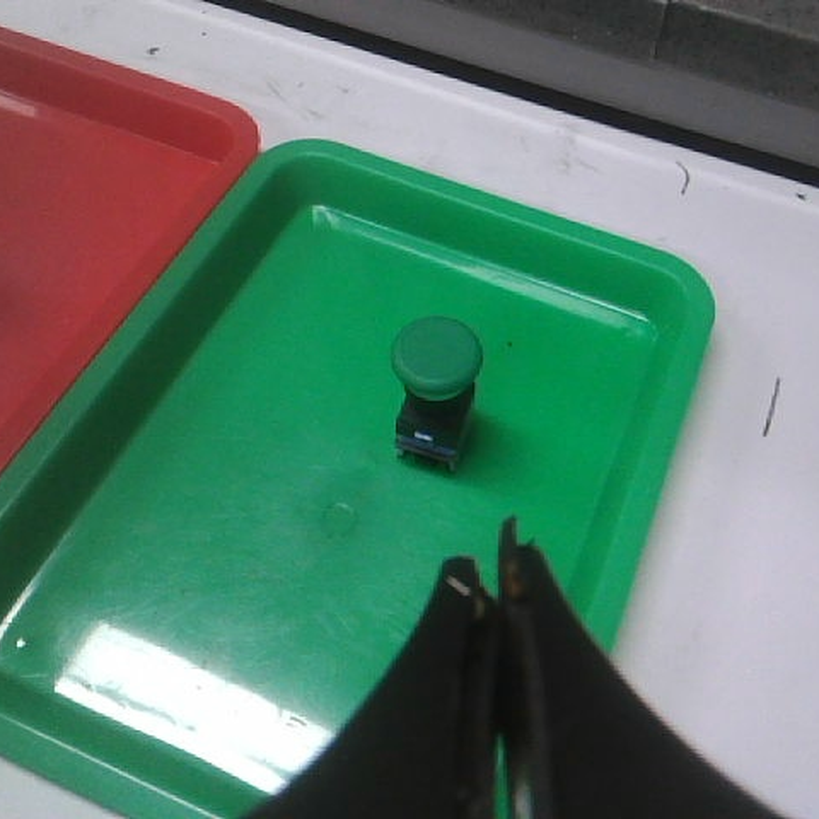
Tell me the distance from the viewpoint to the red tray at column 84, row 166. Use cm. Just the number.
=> 48.7
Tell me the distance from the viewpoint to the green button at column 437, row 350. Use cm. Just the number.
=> 34.1
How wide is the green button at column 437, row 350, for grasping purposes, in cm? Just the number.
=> 3.6
